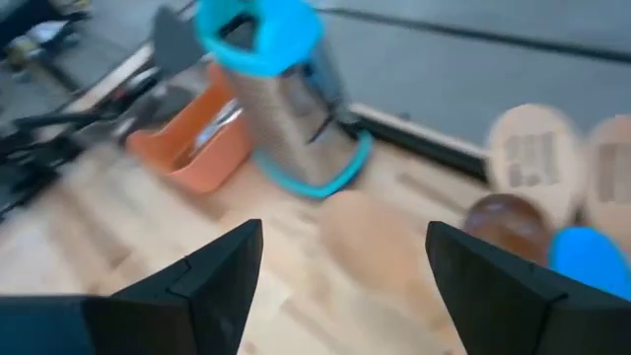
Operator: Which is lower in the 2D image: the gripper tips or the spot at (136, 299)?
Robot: The spot at (136, 299).
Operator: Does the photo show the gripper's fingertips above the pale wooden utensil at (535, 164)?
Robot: No.
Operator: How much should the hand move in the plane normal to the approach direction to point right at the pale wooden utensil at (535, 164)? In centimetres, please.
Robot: 16.8 cm to the right, then 2.4 cm down.
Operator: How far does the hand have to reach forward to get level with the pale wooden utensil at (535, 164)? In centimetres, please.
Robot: 15.2 cm.
